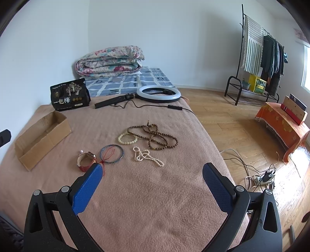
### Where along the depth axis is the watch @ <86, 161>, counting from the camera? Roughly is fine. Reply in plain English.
Depth: 12 in.

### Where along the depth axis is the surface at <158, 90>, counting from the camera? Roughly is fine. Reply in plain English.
Depth: 30 in.

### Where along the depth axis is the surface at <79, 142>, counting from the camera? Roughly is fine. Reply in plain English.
Depth: 14 in.

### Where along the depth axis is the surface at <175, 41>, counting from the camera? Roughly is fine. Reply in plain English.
Depth: 52 in.

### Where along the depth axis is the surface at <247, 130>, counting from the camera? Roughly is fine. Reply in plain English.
Depth: 37 in.

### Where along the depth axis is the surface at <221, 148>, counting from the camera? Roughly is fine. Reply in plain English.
Depth: 31 in.

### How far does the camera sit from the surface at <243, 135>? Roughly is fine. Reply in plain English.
Its depth is about 35 in.

